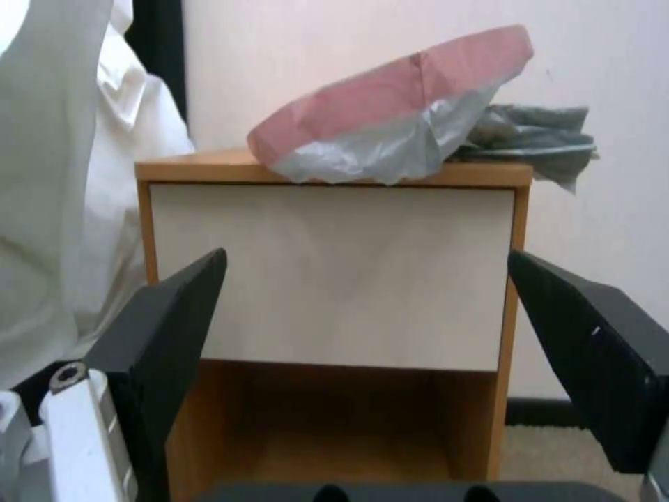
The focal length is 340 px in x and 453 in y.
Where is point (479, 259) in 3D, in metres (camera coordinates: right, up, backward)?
(0.141, -0.007, -0.330)

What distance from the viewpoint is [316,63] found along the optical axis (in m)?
0.615

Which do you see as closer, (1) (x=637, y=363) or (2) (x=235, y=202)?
(1) (x=637, y=363)

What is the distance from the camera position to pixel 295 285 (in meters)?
0.348

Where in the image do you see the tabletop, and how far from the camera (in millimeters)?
(210, 168), 317 millimeters

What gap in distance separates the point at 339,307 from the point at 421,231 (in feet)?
0.327

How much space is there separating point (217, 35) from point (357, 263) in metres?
0.473

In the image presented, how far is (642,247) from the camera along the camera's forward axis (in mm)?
635

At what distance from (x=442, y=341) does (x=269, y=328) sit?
0.181 m

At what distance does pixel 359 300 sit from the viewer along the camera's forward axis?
0.348 metres

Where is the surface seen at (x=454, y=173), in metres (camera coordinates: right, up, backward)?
(0.107, 0.051, -0.302)

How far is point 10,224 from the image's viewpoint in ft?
0.643

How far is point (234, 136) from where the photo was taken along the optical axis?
649mm

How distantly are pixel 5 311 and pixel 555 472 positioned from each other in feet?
2.635

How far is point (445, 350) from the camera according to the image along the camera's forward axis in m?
0.354

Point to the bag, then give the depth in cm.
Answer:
(389, 118), 22.5 cm

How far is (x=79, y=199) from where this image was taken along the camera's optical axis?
19.6 centimetres

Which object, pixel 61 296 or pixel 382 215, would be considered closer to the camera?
pixel 61 296

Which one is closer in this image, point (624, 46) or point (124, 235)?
point (124, 235)
